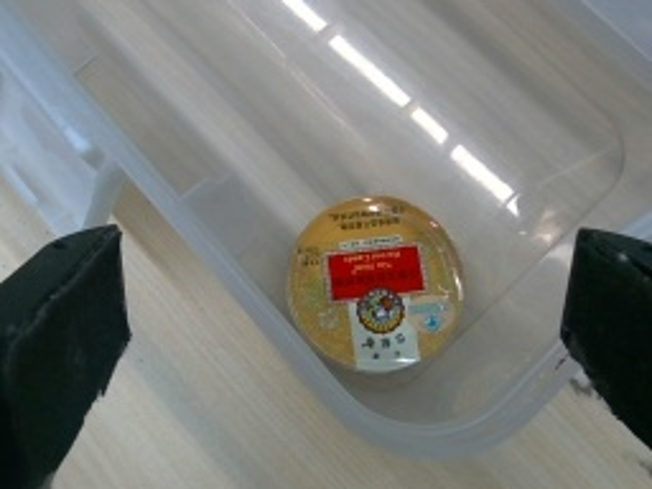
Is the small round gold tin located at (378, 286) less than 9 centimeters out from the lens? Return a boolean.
False
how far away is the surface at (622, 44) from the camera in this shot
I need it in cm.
27.3 centimeters.
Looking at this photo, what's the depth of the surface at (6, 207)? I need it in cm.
24.3 centimeters.
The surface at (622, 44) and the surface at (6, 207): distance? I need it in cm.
30.3 centimeters.
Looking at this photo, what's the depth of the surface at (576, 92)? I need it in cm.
26.7 centimeters.
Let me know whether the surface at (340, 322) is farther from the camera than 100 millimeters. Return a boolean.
True
